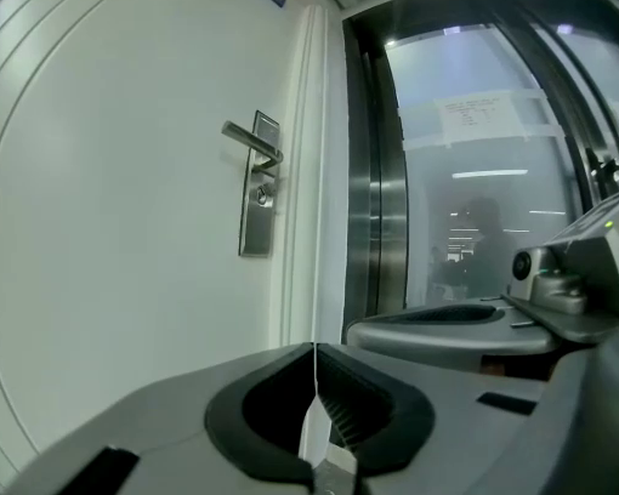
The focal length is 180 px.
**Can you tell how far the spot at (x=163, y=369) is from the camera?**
about 8.4 inches

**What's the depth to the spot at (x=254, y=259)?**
about 14.4 inches

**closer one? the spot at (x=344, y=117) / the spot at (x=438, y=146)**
the spot at (x=438, y=146)

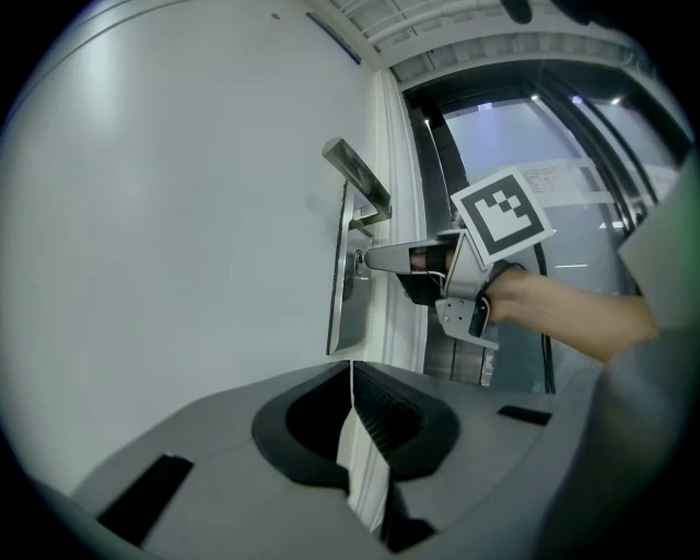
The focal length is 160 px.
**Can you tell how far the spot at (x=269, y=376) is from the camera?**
about 5.2 inches

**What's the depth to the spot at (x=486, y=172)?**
about 20.5 inches

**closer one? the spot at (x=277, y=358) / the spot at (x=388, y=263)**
the spot at (x=277, y=358)

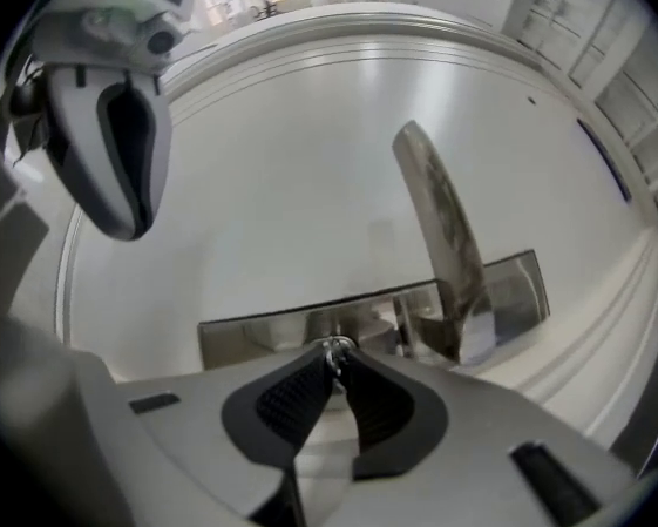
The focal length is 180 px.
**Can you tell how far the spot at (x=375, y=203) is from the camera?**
about 5.9 inches

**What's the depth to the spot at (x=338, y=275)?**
about 5.5 inches

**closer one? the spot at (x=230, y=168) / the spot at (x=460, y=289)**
the spot at (x=460, y=289)

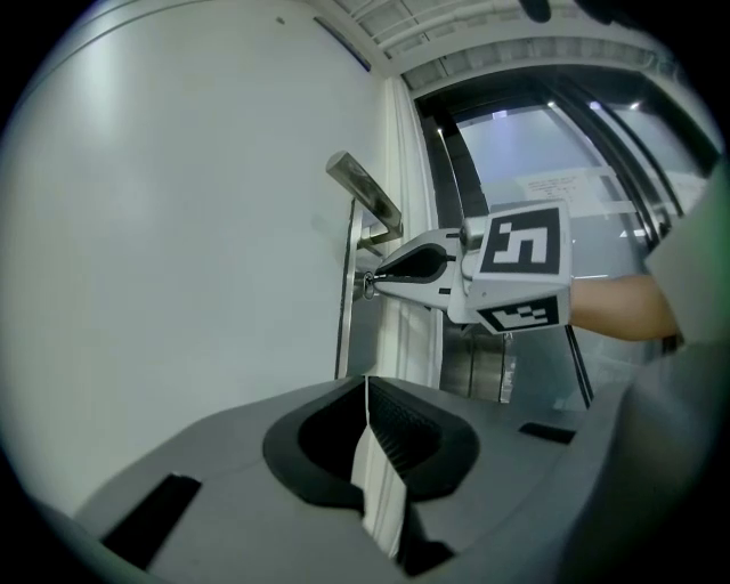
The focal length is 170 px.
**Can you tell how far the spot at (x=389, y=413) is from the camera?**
about 3.3 inches

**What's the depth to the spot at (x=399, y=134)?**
about 13.9 inches

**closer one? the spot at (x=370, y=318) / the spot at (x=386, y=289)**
the spot at (x=386, y=289)

